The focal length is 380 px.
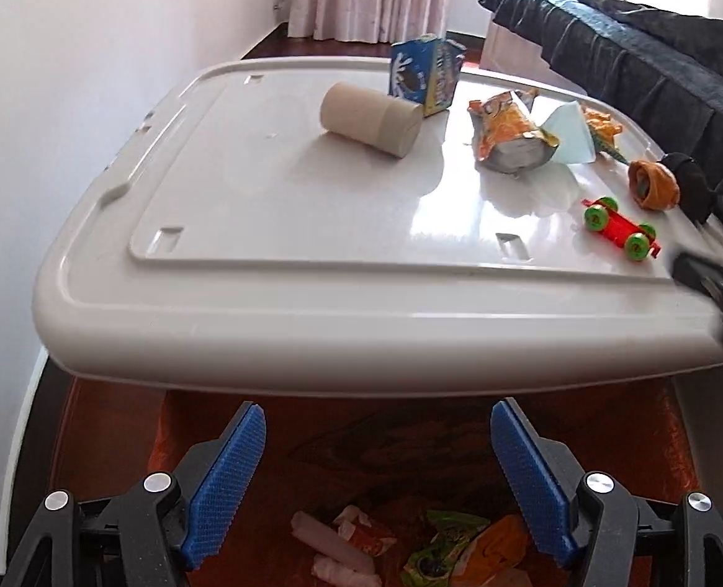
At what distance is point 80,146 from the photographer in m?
0.493

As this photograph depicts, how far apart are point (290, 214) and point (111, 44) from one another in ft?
2.134

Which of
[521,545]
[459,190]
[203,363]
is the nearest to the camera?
[203,363]

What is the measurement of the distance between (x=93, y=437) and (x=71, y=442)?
48 millimetres

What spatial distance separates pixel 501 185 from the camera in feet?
0.937

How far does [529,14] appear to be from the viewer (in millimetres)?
741

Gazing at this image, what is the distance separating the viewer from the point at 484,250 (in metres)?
0.233

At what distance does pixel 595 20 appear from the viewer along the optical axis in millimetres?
529

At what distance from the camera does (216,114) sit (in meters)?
0.342

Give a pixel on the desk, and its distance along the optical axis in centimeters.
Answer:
(278, 255), 22.0 centimeters

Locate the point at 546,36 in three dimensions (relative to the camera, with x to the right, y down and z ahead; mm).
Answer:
(434, -631, 692)

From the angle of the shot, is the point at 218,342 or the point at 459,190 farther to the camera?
the point at 459,190

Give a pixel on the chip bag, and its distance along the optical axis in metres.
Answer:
[508, 134], 0.281 metres

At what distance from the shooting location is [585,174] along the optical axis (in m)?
0.319

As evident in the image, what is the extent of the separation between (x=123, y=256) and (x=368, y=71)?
37.4 centimetres

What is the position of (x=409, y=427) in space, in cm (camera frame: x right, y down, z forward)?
(3.3, 9.1, 24.9)

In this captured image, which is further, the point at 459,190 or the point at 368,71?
the point at 368,71

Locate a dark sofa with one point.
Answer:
(719, 94)

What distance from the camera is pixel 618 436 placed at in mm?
250

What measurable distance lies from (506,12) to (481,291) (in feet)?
3.817
